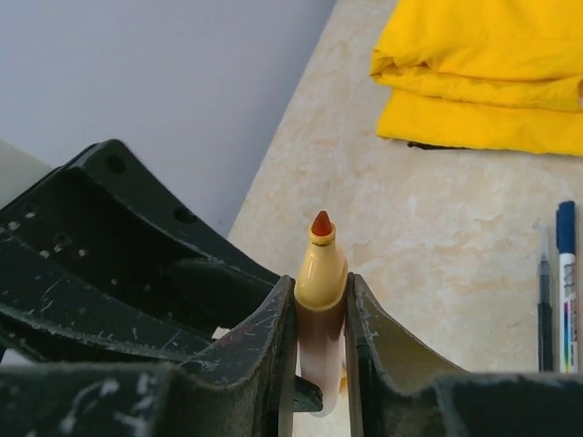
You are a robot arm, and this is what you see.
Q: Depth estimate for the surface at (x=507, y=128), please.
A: Somewhere near 34.3 centimeters.
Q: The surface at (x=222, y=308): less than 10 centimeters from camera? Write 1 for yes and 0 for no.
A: 0
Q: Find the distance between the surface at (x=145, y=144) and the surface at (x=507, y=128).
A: Best guess: 54.6 centimeters.
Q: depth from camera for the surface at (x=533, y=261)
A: 31.2 centimeters.
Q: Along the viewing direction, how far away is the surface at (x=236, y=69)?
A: The camera is 75.3 centimeters from the surface at (x=236, y=69).
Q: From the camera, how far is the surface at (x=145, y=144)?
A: 70.2 centimeters, roughly.
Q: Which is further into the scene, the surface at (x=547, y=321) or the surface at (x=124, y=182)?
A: The surface at (x=547, y=321) is further away.
